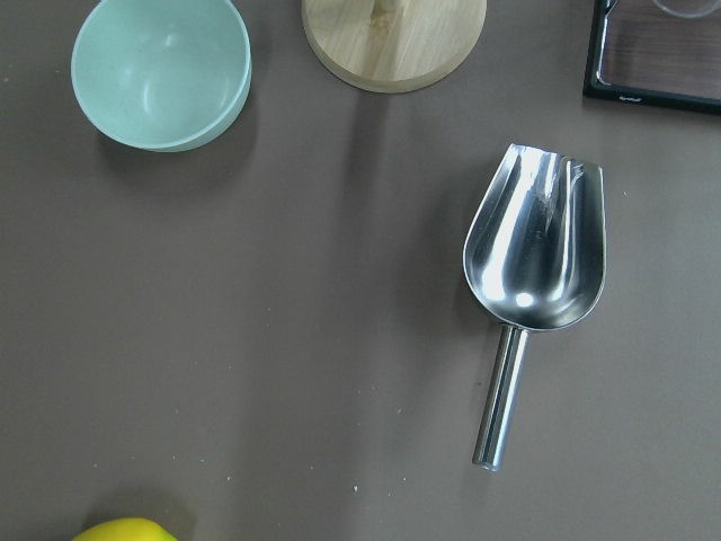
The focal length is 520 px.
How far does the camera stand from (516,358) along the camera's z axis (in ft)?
1.14

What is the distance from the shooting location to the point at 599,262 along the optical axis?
363 mm

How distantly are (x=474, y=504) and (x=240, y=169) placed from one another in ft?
1.03

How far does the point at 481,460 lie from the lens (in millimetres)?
333

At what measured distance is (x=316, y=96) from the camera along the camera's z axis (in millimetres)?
429

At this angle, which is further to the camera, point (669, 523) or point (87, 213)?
point (87, 213)

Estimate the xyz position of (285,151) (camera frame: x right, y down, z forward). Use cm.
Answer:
(-6.2, -9.6, 42.5)

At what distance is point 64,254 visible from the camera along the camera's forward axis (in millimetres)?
427

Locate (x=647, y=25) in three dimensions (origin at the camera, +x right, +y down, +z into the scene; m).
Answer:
(0.225, -0.192, 0.408)

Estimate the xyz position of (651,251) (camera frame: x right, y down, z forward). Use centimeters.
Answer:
(22.0, -1.3, 39.5)

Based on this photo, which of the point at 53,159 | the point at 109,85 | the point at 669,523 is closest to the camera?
the point at 669,523

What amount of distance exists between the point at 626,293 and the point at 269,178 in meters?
0.29

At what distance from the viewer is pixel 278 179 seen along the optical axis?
1.385 ft

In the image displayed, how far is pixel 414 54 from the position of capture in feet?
1.37

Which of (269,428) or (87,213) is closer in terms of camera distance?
(269,428)

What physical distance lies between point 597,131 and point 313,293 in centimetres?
25.7

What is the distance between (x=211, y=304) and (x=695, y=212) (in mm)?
381

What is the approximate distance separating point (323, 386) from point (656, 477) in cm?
25.1

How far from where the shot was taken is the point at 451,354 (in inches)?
15.62

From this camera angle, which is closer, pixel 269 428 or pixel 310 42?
pixel 269 428

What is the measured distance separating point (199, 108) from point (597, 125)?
0.32 metres

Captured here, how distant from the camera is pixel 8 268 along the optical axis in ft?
1.41

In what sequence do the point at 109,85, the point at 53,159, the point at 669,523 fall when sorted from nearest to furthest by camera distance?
the point at 669,523
the point at 109,85
the point at 53,159
